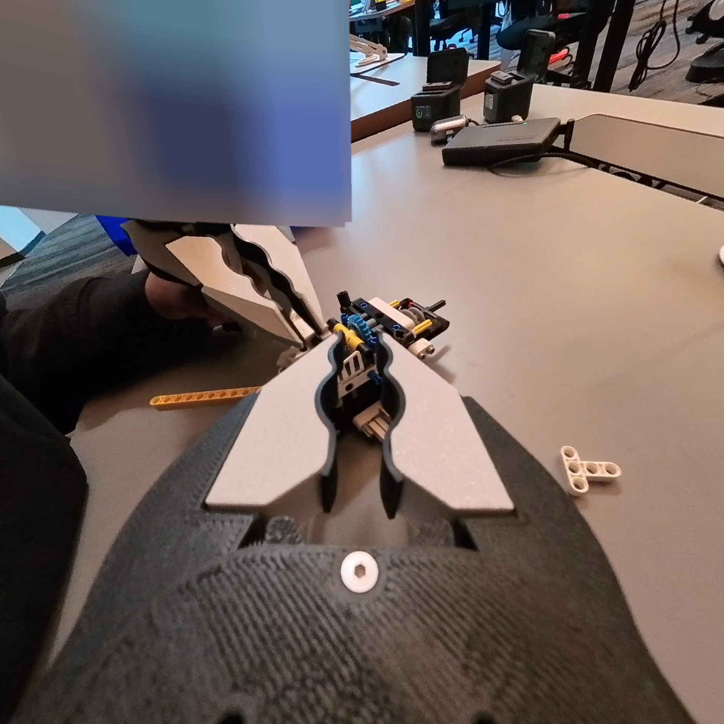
Given the spot at pixel (17, 285) and the chargers @ (501, 139), return the one closer to the camera.

chargers @ (501, 139)

The spot at pixel (335, 350) closer than the spot at pixel (692, 131)? (yes/no)

Yes.

What's the range from the camera to the spot at pixel (62, 282)? I need it in centimetres. Number only.

238.0

Which is the more faraway one, the spot at pixel (16, 289) or the spot at pixel (18, 349)?

spot at pixel (16, 289)

How far back from the lens is the spot at pixel (120, 234)? I need it in centimetres. Number only.

38.8

What is the distance between the chargers @ (501, 139) and the spot at pixel (17, 285), measured point to point? I need it in centimetres. Number only.

383.3

Give an estimate of the distance between the spot at pixel (692, 131) and the spot at pixel (18, 349). I need it in centimetres. Number only.

71.2

From the spot at pixel (62, 282), how far is the spot at pixel (120, 234)? I need it in centimetres. Number only.

288.5

